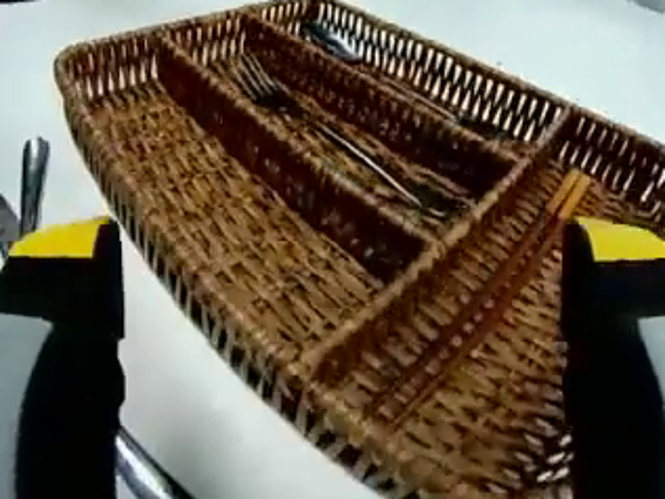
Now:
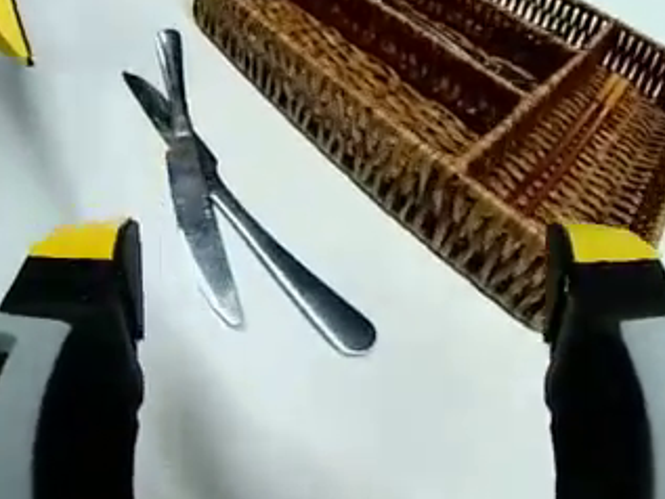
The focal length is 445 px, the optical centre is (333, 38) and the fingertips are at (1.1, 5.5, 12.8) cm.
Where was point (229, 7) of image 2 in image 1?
[79, 121]
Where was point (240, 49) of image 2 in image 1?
[96, 168]
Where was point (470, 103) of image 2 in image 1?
[367, 243]
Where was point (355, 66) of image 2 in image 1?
[234, 189]
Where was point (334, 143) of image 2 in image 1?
[181, 295]
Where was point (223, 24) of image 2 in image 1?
[82, 139]
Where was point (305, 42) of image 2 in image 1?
[177, 158]
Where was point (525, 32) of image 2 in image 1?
[449, 138]
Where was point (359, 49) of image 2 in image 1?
[242, 166]
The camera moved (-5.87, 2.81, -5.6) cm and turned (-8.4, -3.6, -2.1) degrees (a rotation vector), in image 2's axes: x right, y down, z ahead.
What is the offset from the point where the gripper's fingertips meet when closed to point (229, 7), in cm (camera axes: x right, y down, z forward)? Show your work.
In image 1: (79, 121)
Lens distortion: too large to triangulate
Depth by eye ≈ 28.6 cm
Right of the camera = (x - centre x) · depth / focal length = (229 - 333) · 28.6 / 445 = -6.7 cm
Down from the camera = (y - centre y) · depth / focal length = (7 - 38) · 28.6 / 445 = -2.0 cm
Offset = (right, down, depth) - fingertips = (-6.7, -2.0, 28.6) - (1.1, 5.5, 12.8) = (-7.8, -7.5, 15.8) cm
Between the fingers? no
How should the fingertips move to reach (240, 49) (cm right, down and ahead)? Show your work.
In image 1: (96, 168)
Lens distortion: too large to triangulate
Depth by eye ≈ 29.2 cm
Right of the camera = (x - centre x) · depth / focal length = (240 - 333) · 29.2 / 445 = -6.1 cm
Down from the camera = (y - centre y) · depth / focal length = (49 - 38) · 29.2 / 445 = 0.7 cm
Offset = (right, down, depth) - fingertips = (-6.1, 0.7, 29.2) - (1.1, 5.5, 12.8) = (-7.2, -4.8, 16.4) cm
Between the fingers? no
